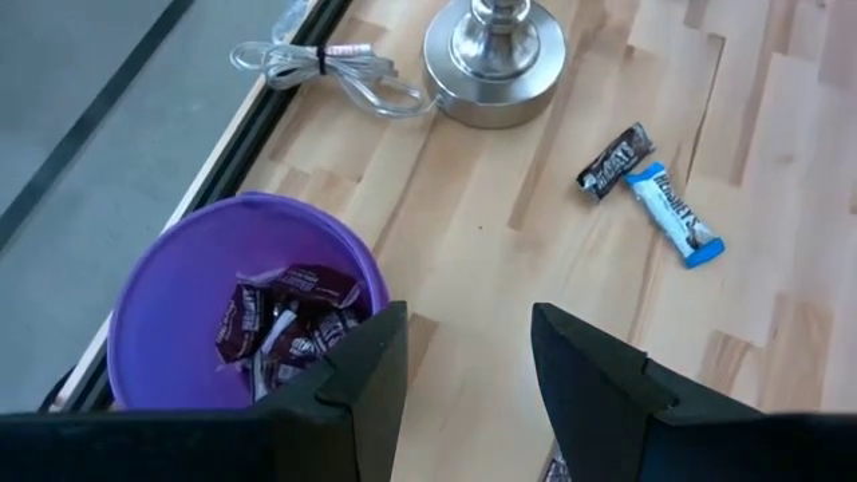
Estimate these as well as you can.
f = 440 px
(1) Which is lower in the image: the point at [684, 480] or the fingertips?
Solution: the point at [684, 480]
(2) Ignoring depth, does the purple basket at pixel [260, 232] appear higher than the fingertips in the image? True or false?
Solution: true
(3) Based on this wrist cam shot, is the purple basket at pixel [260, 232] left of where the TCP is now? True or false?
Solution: true
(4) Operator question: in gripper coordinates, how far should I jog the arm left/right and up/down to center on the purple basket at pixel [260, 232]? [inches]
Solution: 4.8 to the left; 1.3 down
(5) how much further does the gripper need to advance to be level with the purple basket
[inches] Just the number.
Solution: 6.7
